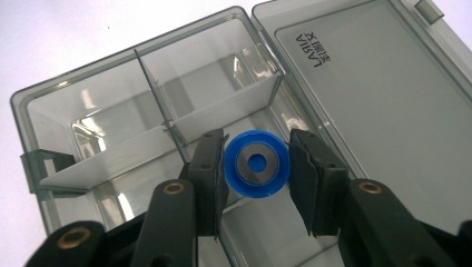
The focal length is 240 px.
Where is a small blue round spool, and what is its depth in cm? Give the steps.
Location: (256, 152)
Edges: (257, 130), (257, 197)
Apparent size = 197 - 130 = 67 px
Physical size ≈ 2.6 cm
Depth = focal length × physical size / apparent size = 240 × 2.6 / 67 = 9.3 cm
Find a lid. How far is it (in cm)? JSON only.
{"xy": [375, 58], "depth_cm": 17.2}
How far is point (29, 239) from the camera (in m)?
0.139
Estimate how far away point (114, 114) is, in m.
0.162
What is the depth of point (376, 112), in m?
0.160
